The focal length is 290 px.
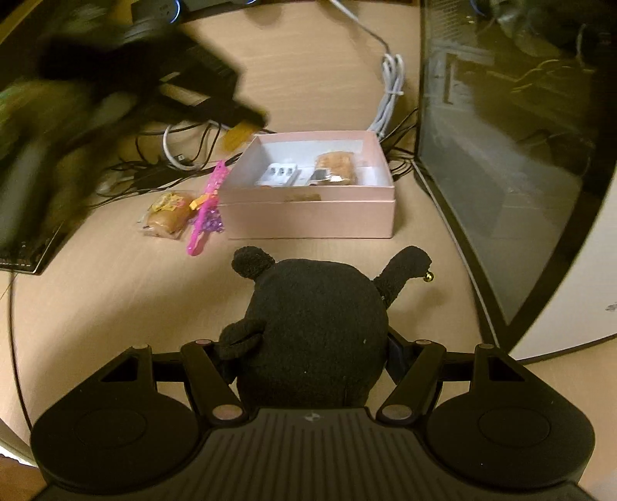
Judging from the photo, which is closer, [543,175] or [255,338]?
[255,338]

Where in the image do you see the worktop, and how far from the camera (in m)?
(116,308), 0.278 m

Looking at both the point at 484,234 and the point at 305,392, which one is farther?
the point at 484,234

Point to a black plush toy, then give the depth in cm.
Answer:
[314, 328], 10.2 cm

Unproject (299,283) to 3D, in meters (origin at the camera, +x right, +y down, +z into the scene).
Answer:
(-0.006, 0.008, 0.114)

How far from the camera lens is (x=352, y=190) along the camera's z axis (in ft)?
0.994

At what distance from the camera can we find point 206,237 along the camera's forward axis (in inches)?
14.13

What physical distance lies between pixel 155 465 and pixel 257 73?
544 mm

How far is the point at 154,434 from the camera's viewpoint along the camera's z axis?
4.6 cm

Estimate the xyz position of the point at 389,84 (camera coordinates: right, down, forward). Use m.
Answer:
(0.120, -0.288, 0.391)

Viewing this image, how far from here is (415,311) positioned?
26.2 centimetres

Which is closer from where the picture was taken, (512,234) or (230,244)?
(512,234)

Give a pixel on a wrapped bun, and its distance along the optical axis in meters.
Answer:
(168, 216), 0.361 meters

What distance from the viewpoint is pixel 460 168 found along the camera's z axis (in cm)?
28.5

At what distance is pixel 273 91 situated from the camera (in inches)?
17.67

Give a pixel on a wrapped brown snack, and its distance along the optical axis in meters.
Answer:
[335,167], 0.409 meters

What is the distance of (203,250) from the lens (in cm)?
34.2

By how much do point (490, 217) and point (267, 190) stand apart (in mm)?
230

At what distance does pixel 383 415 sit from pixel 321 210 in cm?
27.8

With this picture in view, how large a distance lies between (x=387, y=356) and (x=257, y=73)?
0.507 metres

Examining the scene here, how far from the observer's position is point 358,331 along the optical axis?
102 millimetres

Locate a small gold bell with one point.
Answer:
[428, 276]
